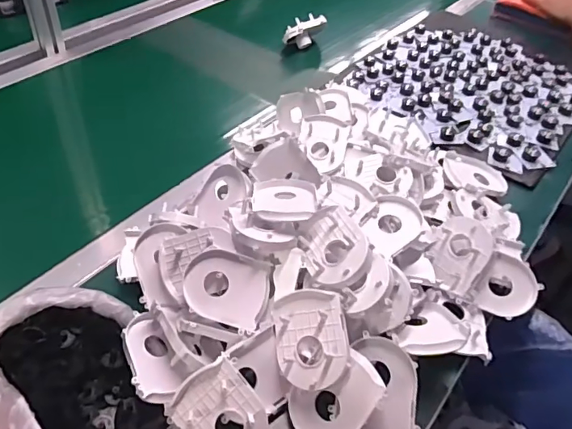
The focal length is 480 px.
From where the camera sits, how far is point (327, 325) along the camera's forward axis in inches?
17.19

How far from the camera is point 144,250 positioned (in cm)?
47.8

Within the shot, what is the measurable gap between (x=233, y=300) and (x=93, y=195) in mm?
755

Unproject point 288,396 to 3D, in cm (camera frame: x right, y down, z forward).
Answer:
(-0.1, 16.0, 44.4)

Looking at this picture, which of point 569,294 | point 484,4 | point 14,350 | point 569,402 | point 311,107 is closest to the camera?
point 14,350

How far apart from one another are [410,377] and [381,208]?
16.7cm

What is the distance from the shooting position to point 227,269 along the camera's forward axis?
463mm

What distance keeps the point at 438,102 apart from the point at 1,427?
72.8 cm

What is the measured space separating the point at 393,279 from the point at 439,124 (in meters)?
0.400

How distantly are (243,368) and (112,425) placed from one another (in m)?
0.125

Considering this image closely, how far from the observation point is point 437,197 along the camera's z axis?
638mm

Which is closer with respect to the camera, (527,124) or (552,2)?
(527,124)

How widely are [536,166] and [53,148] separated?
33.20 inches

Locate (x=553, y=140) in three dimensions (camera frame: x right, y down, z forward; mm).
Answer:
(400, -116, 760)

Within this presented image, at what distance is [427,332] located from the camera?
477 millimetres

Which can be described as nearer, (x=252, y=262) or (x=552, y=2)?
(x=252, y=262)

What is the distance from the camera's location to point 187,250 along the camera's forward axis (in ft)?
1.561

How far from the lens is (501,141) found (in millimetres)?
746

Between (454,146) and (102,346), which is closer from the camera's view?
(102,346)

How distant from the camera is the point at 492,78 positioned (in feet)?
2.834

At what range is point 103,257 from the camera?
1.757 feet

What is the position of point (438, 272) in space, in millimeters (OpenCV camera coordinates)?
(162, 60, 548)

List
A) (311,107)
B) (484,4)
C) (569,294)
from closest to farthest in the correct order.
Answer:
(311,107) < (484,4) < (569,294)
